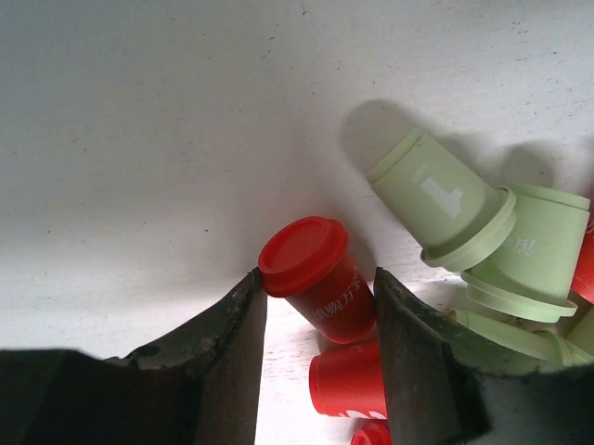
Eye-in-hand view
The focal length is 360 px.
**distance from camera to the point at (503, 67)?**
about 12.2 cm

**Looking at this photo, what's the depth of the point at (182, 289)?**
about 16.2 cm

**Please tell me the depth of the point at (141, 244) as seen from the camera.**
about 15.6 cm

